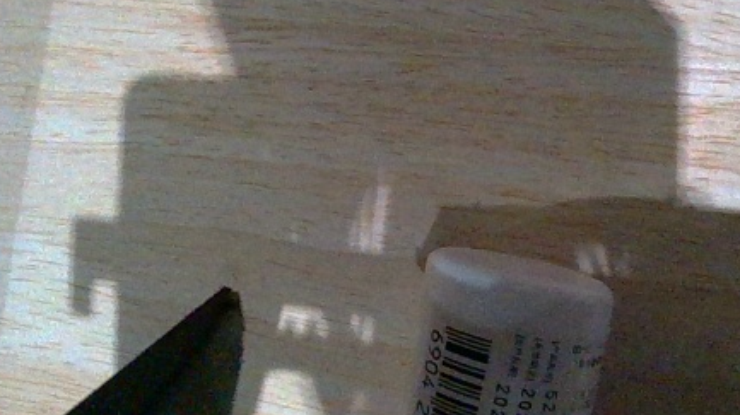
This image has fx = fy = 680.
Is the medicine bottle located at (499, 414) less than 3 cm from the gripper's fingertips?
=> Yes
